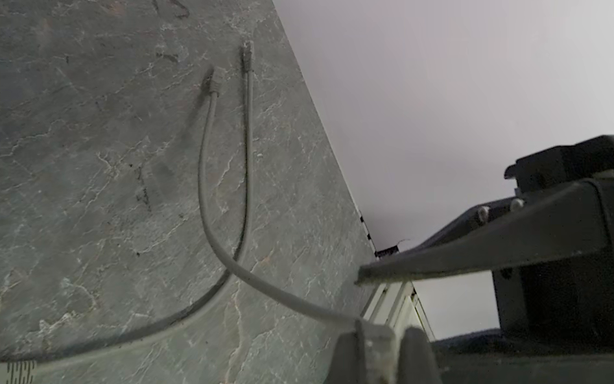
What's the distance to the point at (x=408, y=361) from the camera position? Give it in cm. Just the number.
8.7
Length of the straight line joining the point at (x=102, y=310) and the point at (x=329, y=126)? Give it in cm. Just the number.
50.6
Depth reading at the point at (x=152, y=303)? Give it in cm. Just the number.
36.4
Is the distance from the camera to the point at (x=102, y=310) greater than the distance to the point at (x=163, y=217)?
nope
